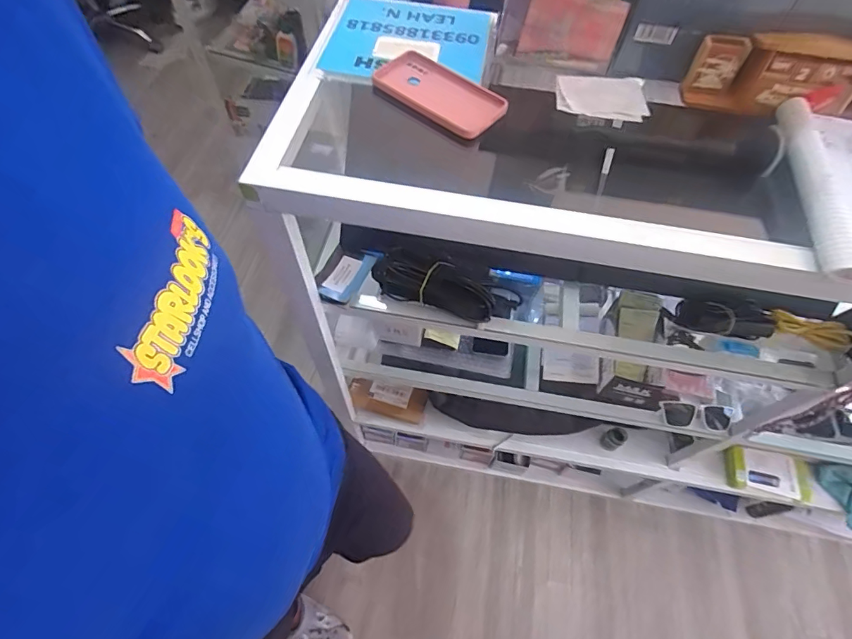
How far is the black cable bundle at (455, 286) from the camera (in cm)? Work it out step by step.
Edges: (372, 267), (518, 306)
Physical size ≈ 22.5 cm
Size in the image = √((518 - 372)² + (306 - 267)²) = 151 px
Focal length ≈ 450 px
Depth = focal length · physical size / size in the image = 450 · 22.5 / 151 = 67.1 cm
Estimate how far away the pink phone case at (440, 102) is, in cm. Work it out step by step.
Edges: (385, 63), (492, 125)
Physical size ≈ 15.1 cm
Size in the image = √((492 - 385)² + (125 - 63)²) = 124 px
Depth = focal length · physical size / size in the image = 450 · 15.1 / 124 = 54.8 cm
